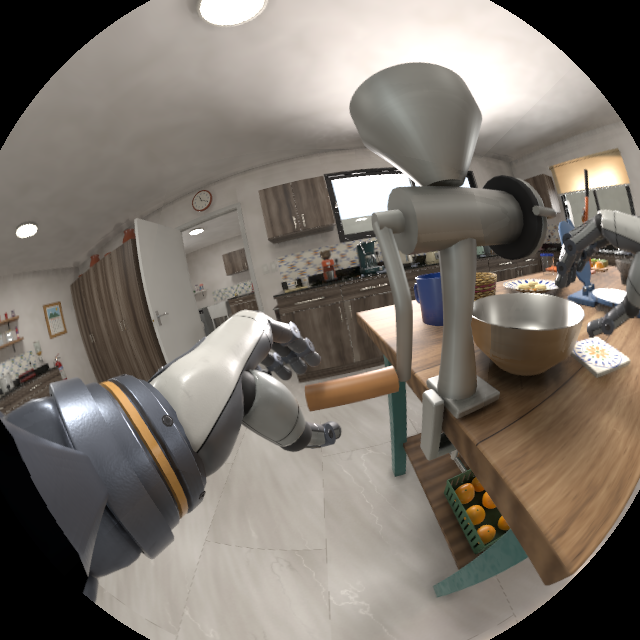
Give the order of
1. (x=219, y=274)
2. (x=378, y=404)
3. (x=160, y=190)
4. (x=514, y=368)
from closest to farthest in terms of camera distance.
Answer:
(x=514, y=368), (x=378, y=404), (x=160, y=190), (x=219, y=274)

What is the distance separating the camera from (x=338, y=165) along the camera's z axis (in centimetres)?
218.0

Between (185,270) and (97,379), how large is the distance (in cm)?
276.9

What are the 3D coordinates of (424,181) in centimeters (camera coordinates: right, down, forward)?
(10.0, -13.2, 16.3)

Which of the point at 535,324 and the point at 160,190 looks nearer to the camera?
the point at 535,324

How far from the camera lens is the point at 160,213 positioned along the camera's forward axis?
2206 millimetres

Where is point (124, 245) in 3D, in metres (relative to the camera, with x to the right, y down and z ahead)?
(-2.509, -0.956, 1.885)

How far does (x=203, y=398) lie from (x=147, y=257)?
235.1 centimetres

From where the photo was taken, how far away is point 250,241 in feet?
7.76

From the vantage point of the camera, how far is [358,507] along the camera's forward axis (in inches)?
29.12

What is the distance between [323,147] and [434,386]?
2766 mm

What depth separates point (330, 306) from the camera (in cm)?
195.1

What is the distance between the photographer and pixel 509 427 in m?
0.14

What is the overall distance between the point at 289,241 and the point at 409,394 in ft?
6.57

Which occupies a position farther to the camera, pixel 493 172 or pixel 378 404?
pixel 493 172

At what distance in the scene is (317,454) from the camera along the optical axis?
3.795ft

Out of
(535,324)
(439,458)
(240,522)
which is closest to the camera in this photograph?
(535,324)

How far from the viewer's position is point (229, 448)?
2.81 inches

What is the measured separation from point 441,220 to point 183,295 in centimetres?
272.5

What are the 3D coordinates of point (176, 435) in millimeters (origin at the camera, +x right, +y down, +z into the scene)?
(-43, 35, 49)

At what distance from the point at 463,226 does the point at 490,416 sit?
189 mm

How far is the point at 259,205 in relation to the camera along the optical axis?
7.451 feet

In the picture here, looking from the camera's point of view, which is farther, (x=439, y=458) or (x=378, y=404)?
(x=378, y=404)
